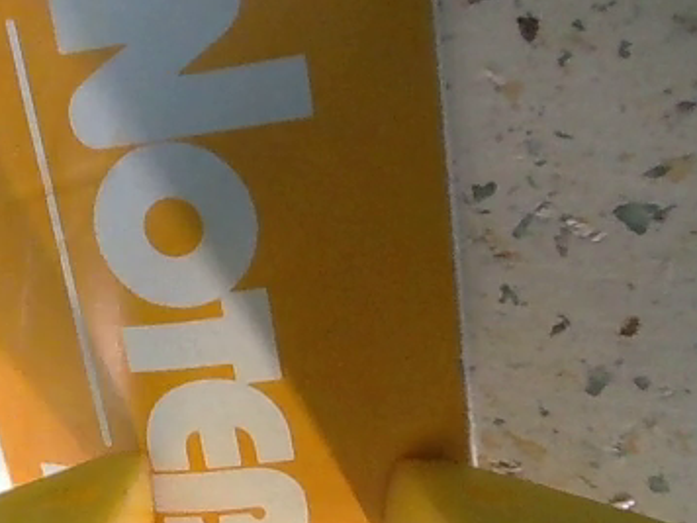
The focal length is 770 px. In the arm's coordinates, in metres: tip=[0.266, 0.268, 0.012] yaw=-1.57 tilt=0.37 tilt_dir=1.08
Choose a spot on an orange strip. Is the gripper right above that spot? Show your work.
Orange strip: at (226, 181)
Spot straight below the gripper: (278, 492)
Error right in the image: about -0.004 m
Error up in the image: about 0.039 m
Image right, in the arm's axes = (cos(yaw), sin(yaw)) = (cos(-1.57), sin(-1.57)) = (0.001, -1.000)
Image up, in the arm's axes = (-sin(yaw), cos(yaw)) = (1.000, 0.001)
Move = error right * image right + error up * image up = -0.004 * (0.001, -1.000) + 0.039 * (1.000, 0.001) = (0.039, 0.004) m
Target = tip + move = (0.266, 0.268) + (0.039, 0.004) = (0.305, 0.272) m
Length of the move = sqrt(0.039^2 + 0.004^2) = 0.039 m
Lined up (within 0.02 m)? 0.039 >= 0.02, so no
